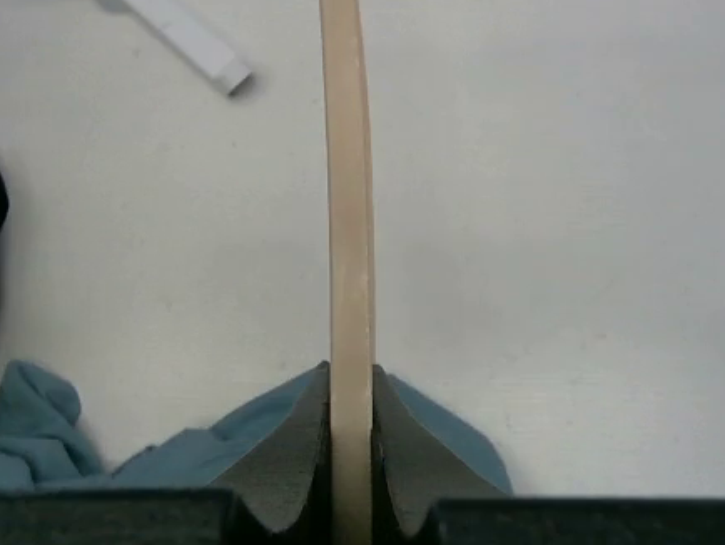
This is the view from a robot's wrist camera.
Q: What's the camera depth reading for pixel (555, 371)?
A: about 427 mm
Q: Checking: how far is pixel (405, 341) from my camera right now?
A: about 451 mm
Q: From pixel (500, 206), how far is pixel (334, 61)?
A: about 354 mm
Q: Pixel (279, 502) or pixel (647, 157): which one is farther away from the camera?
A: pixel (647, 157)
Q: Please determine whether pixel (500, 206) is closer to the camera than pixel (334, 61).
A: no
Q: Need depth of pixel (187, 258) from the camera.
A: about 502 mm
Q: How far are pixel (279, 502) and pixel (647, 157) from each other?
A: about 455 mm
